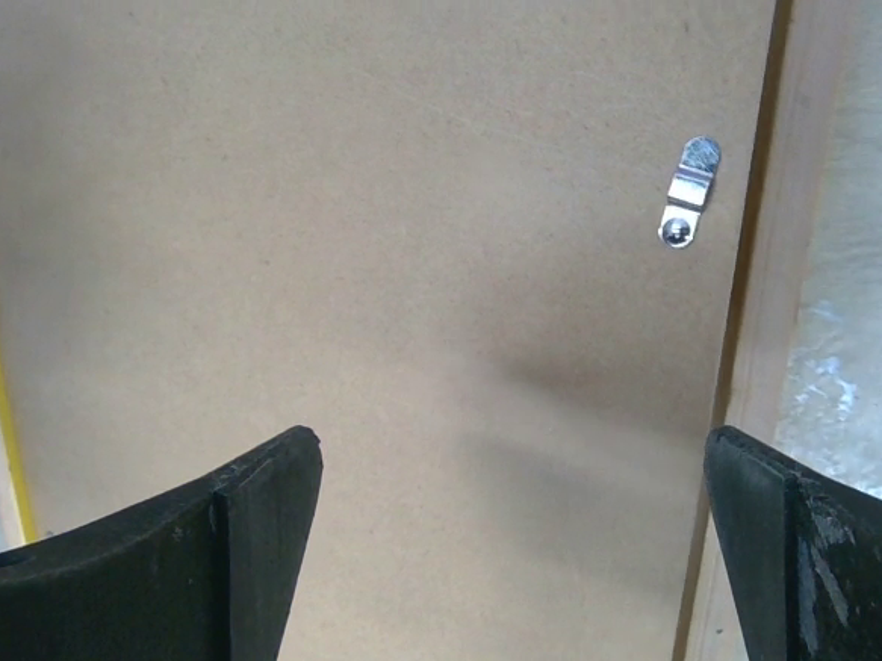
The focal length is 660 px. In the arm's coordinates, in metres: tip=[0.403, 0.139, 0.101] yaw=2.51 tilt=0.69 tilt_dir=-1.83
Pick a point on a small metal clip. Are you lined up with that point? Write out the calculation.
Small metal clip: at (701, 158)
Spot straight below the gripper: (585, 354)
Error right in the image ≈ 0.035 m
Error up in the image ≈ 0.065 m
Image right, in the arm's axes = (cos(yaw), sin(yaw)) = (cos(2.51), sin(2.51)) = (-0.807, 0.590)
Image up, in the arm's axes = (-sin(yaw), cos(yaw)) = (-0.590, -0.807)
Move = error right * image right + error up * image up = 0.035 * (-0.807, 0.590) + 0.065 * (-0.590, -0.807) = (-0.067, -0.032) m
Target = tip + move = (0.403, 0.139) + (-0.067, -0.032) = (0.336, 0.107) m
Distance to move = sqrt((-0.067)^2 + (-0.032)^2) = 0.074 m
Lined up (within 0.02 m)? 0.074 >= 0.02, so no
